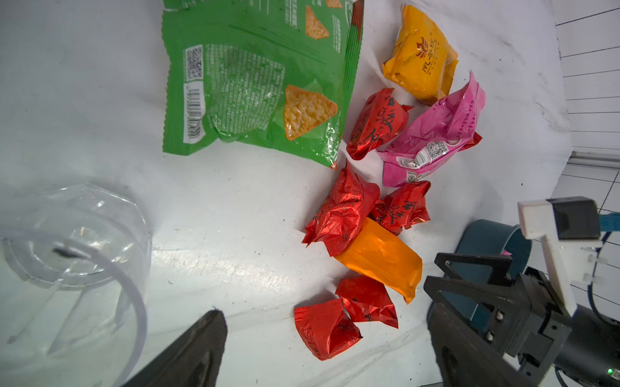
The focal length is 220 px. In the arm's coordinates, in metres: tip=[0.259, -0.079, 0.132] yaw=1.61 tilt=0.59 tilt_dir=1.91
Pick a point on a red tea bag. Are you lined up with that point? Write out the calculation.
Red tea bag: pixel (328, 331)
Spot straight below the gripper: (244, 219)
Error right in the image ≈ 0.063 m
Error up in the image ≈ -0.122 m
Image right, in the arm's axes = (cos(yaw), sin(yaw)) = (cos(1.61), sin(1.61)) = (-0.039, 0.999)
Image up, in the arm's axes = (-sin(yaw), cos(yaw)) = (-0.999, -0.039)
Move = error right * image right + error up * image up = 0.063 * (-0.039, 0.999) + (-0.122) * (-0.999, -0.039) = (0.119, 0.068) m
Target = tip + move = (0.259, -0.079) + (0.119, 0.068) = (0.378, -0.011) m
Distance to move = sqrt(0.119^2 + 0.068^2) = 0.137 m
Lined up (within 0.02 m)? 0.137 >= 0.02, so no
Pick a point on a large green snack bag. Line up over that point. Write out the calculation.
Large green snack bag: pixel (263, 58)
Spot straight below the gripper: (244, 219)
Error right in the image ≈ 0.010 m
Error up in the image ≈ 0.108 m
Image right, in the arm's axes = (cos(yaw), sin(yaw)) = (cos(1.61), sin(1.61)) = (-0.039, 0.999)
Image up, in the arm's axes = (-sin(yaw), cos(yaw)) = (-0.999, -0.039)
Move = error right * image right + error up * image up = 0.010 * (-0.039, 0.999) + 0.108 * (-0.999, -0.039) = (-0.108, 0.006) m
Target = tip + move = (0.259, -0.079) + (-0.108, 0.006) = (0.151, -0.073) m
Distance to move = sqrt((-0.108)^2 + 0.006^2) = 0.108 m
Lined up before the move (within 0.02 m)? 0.108 >= 0.02, so no
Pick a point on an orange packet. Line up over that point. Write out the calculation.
Orange packet: pixel (377, 255)
Spot straight below the gripper: (244, 219)
Error right in the image ≈ 0.125 m
Error up in the image ≈ -0.056 m
Image right, in the arm's axes = (cos(yaw), sin(yaw)) = (cos(1.61), sin(1.61)) = (-0.039, 0.999)
Image up, in the arm's axes = (-sin(yaw), cos(yaw)) = (-0.999, -0.039)
Move = error right * image right + error up * image up = 0.125 * (-0.039, 0.999) + (-0.056) * (-0.999, -0.039) = (0.051, 0.127) m
Target = tip + move = (0.259, -0.079) + (0.051, 0.127) = (0.310, 0.048) m
Distance to move = sqrt(0.051^2 + 0.127^2) = 0.137 m
Lined up before the move (within 0.02 m)? 0.137 >= 0.02, so no
